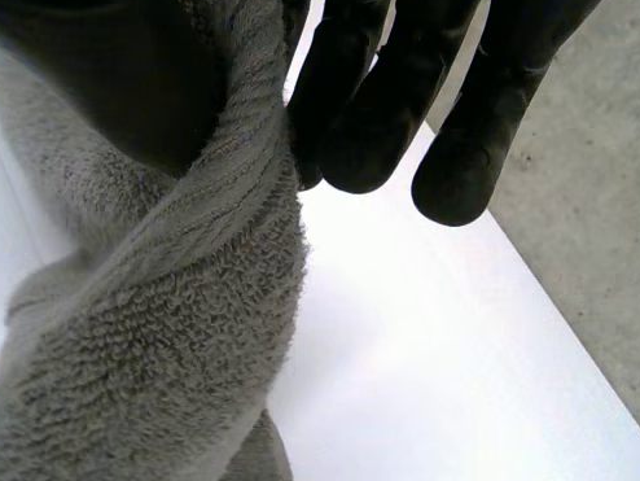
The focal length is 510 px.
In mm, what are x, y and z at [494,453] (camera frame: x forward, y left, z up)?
(476, -158, -193)

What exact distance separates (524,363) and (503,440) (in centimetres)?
10.0

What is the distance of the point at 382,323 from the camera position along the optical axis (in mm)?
479

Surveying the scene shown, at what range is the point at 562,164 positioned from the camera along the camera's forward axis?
608 millimetres

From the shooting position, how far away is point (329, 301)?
45.4cm

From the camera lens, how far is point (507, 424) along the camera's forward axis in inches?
19.80

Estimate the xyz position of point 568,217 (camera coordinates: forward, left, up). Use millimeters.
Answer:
(617, -292, 28)

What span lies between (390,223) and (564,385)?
262 mm

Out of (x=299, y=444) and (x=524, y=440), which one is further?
(x=524, y=440)

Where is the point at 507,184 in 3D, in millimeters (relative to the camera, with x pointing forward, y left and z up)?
(655, -235, 71)

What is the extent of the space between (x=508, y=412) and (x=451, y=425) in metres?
0.081

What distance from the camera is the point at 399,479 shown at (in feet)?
1.337

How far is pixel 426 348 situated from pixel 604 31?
15.29 inches

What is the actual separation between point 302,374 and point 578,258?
39.2cm

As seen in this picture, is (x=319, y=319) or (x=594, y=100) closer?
(x=319, y=319)

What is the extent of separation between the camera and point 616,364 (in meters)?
0.615

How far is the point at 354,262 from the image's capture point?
1.624ft

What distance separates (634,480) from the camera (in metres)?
0.553

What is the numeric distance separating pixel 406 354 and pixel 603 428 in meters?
0.264

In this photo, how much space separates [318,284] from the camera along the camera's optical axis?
454 millimetres
